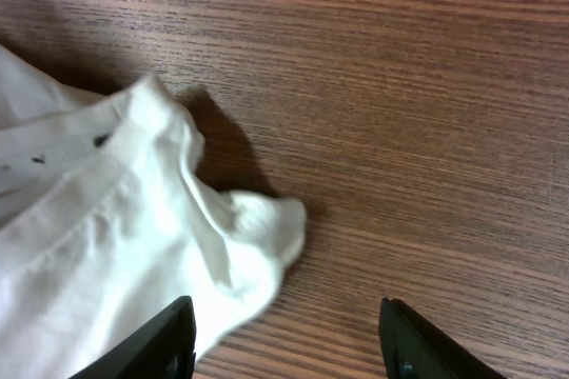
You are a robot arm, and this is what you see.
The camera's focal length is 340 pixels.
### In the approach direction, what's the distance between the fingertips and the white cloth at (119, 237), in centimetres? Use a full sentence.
The remaining forward travel before the fingers are even with the white cloth at (119, 237) is 5.1cm.

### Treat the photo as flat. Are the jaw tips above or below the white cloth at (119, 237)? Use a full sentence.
The jaw tips appear below the white cloth at (119, 237) in the photo.

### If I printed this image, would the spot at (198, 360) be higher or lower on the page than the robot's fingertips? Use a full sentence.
The spot at (198, 360) is lower in the image.

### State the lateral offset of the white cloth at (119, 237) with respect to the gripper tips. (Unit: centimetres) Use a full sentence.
I need to move sideways to line up with the white cloth at (119, 237), and the move is 7.5cm left.

